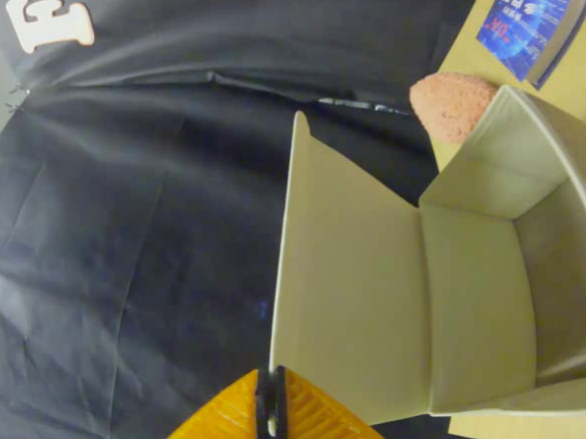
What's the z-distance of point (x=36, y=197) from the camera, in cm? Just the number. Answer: 63.0
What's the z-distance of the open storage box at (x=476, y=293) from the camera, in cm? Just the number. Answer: 28.6
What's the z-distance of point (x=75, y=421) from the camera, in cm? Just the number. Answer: 42.0
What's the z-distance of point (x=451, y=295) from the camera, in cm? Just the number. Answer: 27.9
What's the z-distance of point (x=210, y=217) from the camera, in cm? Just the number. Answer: 65.4
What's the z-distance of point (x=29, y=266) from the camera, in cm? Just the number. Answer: 55.1
